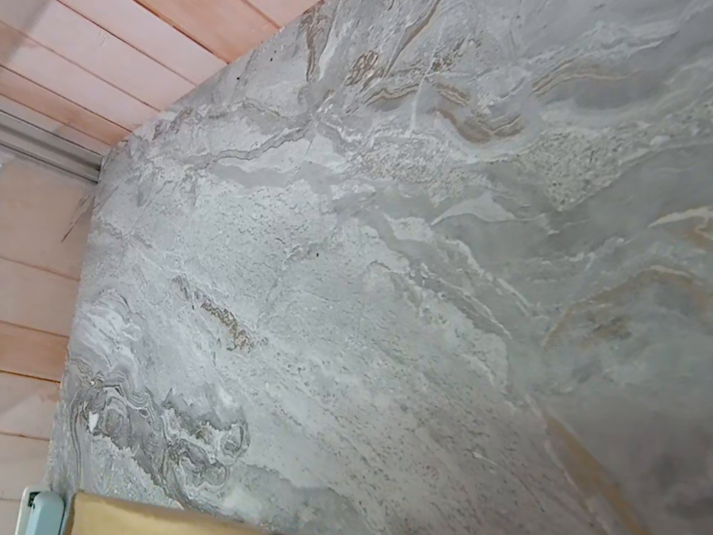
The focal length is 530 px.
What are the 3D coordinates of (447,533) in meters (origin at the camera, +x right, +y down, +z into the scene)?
(0.034, 0.105, 0.249)

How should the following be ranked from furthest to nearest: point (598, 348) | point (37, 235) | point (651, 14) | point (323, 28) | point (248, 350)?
point (37, 235)
point (323, 28)
point (248, 350)
point (651, 14)
point (598, 348)

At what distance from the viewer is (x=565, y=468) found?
0.232 m

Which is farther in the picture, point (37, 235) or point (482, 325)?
point (37, 235)

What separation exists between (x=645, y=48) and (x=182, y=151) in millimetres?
346

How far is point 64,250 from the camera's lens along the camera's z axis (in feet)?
2.008

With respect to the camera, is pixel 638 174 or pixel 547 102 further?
pixel 547 102

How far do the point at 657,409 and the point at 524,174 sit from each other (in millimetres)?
100

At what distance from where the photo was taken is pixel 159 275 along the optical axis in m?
0.449

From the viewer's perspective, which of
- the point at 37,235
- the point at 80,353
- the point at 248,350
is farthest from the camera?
the point at 37,235

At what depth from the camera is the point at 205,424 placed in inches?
14.23

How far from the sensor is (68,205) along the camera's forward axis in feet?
2.039

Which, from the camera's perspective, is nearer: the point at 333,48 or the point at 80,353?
the point at 333,48

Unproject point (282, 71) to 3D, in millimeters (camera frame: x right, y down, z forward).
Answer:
(-57, -138, 403)

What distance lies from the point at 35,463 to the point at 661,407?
0.618 meters

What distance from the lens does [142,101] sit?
1.736ft

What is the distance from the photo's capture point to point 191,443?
0.366 metres

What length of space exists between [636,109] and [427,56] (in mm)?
109

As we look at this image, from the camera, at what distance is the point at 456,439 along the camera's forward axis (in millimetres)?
257

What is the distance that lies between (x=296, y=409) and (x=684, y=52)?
0.223 m

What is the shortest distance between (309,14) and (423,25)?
0.358 ft

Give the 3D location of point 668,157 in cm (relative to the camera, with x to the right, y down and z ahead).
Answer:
(10.4, -3.7, 24.0)

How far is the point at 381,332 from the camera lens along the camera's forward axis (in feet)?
0.965
